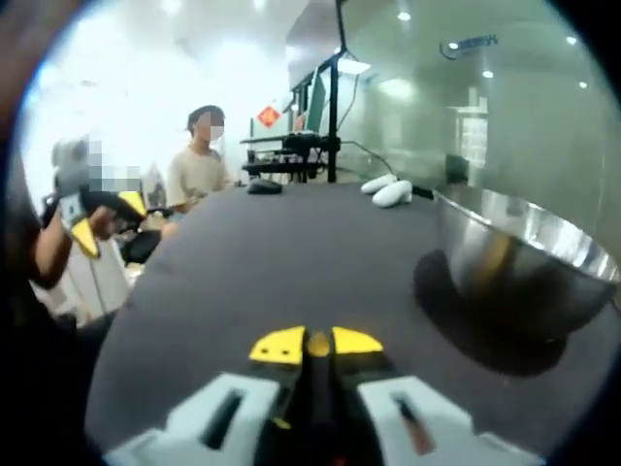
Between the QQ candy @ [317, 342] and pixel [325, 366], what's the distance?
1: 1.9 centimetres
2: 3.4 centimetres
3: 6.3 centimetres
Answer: 1
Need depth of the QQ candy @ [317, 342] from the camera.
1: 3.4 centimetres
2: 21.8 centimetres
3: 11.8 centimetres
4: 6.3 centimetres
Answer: 3
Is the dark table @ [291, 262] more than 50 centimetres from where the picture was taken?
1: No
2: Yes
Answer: 1
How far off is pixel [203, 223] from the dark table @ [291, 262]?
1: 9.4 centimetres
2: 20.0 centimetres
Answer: 2
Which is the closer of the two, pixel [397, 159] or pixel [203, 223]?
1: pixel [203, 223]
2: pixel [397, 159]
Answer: 1
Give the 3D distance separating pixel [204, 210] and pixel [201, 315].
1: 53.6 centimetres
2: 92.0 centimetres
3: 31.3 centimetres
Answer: 3
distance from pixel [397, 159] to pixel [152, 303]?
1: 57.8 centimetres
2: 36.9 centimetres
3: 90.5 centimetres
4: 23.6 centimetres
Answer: 3
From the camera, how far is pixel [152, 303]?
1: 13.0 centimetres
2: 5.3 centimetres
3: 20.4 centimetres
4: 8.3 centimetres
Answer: 1
